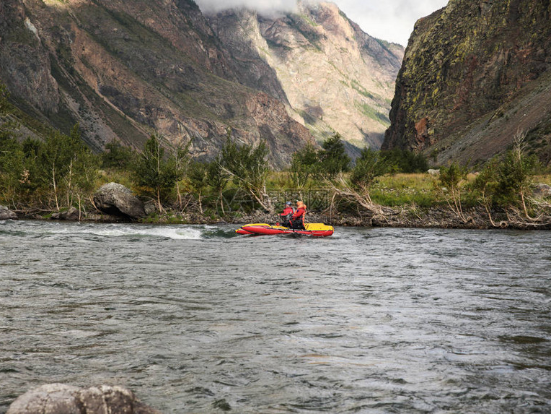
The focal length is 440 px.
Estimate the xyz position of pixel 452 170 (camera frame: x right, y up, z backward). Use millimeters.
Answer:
(13263, 2757, -32839)

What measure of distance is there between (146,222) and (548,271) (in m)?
31.8

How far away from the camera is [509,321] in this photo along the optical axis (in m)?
8.99

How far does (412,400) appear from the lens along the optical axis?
541 cm

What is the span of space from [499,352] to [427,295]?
181 inches

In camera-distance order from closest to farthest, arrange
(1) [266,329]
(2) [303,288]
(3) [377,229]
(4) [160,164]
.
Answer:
(1) [266,329]
(2) [303,288]
(3) [377,229]
(4) [160,164]

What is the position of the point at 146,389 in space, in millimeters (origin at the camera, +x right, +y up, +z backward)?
(-1646, -2309, -5544)

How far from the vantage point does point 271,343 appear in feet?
24.7

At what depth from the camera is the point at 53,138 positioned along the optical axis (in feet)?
149

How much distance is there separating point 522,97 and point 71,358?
8540cm

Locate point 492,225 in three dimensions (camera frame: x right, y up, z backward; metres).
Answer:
(15.94, -1.38, -32.26)

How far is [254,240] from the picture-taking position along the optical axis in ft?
86.5

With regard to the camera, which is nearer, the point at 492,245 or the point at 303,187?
the point at 492,245

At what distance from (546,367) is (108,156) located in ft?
243

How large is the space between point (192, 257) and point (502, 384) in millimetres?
14553

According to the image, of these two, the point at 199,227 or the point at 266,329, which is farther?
the point at 199,227

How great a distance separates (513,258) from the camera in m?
18.3

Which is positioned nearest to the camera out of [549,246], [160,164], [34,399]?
[34,399]

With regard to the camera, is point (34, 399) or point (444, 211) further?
point (444, 211)

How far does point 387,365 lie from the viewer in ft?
21.7

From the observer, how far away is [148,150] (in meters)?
40.4

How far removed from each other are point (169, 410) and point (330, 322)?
466cm

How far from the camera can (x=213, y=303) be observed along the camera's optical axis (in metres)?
10.5
